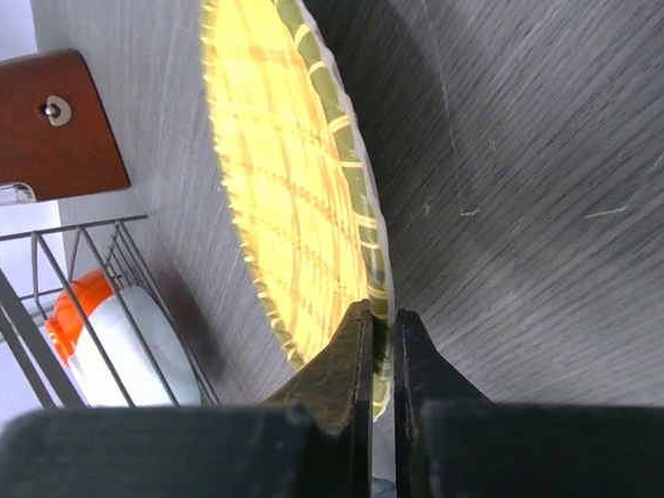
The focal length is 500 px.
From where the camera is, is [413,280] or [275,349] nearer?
[413,280]

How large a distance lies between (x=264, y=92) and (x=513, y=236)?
11.4 centimetres

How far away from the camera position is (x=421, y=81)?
163 mm

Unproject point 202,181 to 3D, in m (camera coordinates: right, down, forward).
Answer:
(-0.079, -0.042, 0.324)

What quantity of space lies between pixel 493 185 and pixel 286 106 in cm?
8.7

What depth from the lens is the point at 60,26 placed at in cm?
41.4

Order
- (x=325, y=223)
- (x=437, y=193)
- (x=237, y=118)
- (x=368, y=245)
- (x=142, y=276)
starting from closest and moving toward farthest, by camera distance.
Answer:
(x=368, y=245)
(x=437, y=193)
(x=325, y=223)
(x=237, y=118)
(x=142, y=276)

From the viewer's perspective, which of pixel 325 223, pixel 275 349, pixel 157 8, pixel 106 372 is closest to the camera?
pixel 325 223

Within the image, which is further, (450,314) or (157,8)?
(157,8)

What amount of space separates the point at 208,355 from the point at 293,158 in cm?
28.6

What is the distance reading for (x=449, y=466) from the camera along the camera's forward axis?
31 mm

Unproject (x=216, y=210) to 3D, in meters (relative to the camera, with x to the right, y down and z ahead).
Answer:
(-0.070, -0.024, 0.325)

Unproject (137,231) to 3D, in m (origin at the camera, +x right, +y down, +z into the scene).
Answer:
(-0.170, -0.015, 0.469)

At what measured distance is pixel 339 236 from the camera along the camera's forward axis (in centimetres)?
19.4

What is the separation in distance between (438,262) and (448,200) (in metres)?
0.027

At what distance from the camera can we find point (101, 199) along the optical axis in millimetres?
517

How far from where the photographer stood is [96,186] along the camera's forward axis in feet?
1.375

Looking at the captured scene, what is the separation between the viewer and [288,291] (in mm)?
247

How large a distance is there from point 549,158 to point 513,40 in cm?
3.4

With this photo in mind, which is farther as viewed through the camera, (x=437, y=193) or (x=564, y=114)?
(x=437, y=193)

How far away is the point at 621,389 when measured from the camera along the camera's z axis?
0.144m

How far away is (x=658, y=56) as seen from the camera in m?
0.107

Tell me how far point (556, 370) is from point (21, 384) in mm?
962
